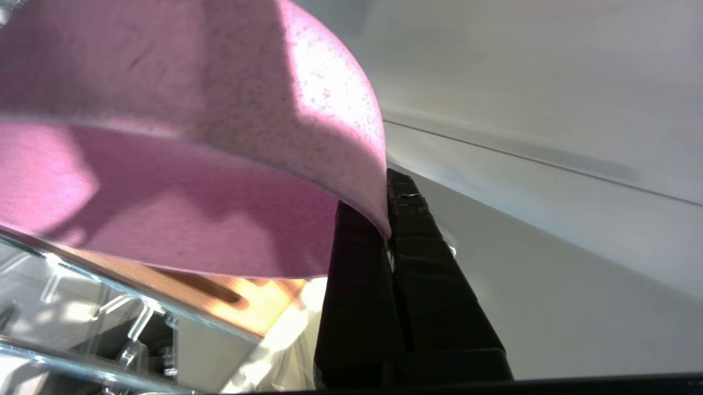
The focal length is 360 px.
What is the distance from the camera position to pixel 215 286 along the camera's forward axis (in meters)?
0.205

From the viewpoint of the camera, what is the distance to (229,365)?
26.3cm
